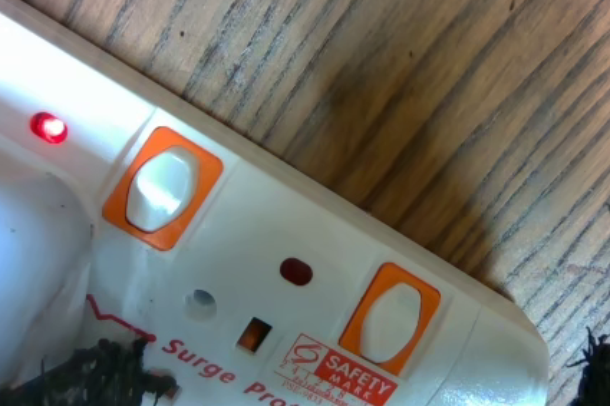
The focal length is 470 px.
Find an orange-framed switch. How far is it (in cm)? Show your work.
Location: (396, 287)
Edges: (368, 359), (414, 276)
Size in the image = √((414 - 368)² + (359 - 276)²) = 95 px
True size ≈ 2.1 cm
Depth = focal length · true size / size in the image = 470 · 2.1 / 95 = 10.4 cm
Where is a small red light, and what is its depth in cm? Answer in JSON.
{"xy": [48, 126], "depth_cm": 8.9}
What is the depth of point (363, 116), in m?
0.113
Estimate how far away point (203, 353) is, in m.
0.100
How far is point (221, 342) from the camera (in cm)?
10.0
